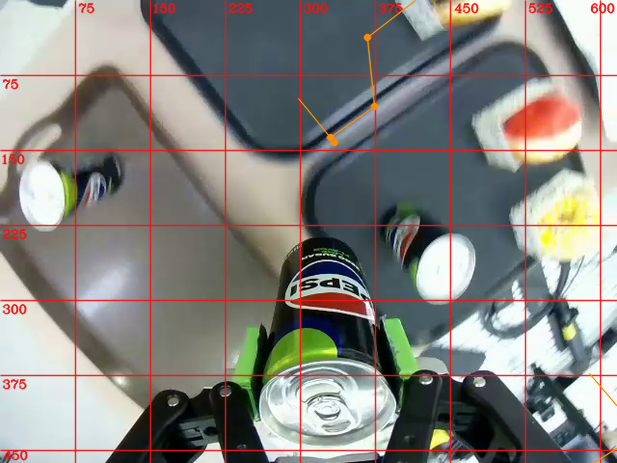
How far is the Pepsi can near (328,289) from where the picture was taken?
Its depth is about 14.1 centimetres.
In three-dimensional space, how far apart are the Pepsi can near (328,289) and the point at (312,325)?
That's roughly 2.4 centimetres.
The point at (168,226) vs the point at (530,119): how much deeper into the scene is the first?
Around 7.8 centimetres, I think.
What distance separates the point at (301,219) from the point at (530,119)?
25.5 centimetres or so.
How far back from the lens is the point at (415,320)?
41.2 centimetres from the camera.
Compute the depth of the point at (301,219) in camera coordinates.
I'd say 36.2 centimetres.
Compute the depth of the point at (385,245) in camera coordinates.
Looks like 37.7 centimetres.
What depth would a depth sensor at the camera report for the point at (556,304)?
Roughly 59.1 centimetres.
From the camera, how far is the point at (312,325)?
Approximately 12.0 centimetres.
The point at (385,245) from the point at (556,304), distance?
approx 50.2 centimetres
